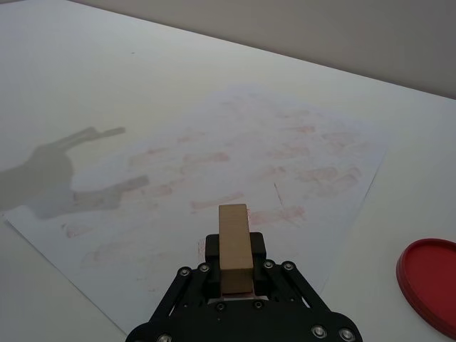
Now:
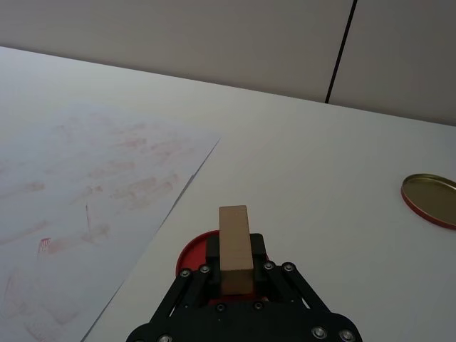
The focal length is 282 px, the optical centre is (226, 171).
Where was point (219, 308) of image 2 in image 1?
on the gripper
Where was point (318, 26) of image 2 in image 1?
out of view
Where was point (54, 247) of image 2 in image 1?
[255, 219]
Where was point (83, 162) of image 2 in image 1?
[258, 140]
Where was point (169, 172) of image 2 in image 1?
[348, 164]
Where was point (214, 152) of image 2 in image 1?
[391, 150]
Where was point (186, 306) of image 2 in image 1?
on the gripper
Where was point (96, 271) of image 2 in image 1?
[302, 250]
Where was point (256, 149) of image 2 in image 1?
[440, 155]
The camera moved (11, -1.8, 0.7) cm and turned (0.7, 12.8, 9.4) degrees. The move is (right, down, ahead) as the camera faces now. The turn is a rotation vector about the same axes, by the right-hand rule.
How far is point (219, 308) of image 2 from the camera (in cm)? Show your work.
In image 1: it moves with the camera, so can't triangulate
Depth ≈ 11.0 cm
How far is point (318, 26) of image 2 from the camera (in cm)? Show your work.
In image 1: out of view, so can't triangulate
Depth ≈ 35.3 cm
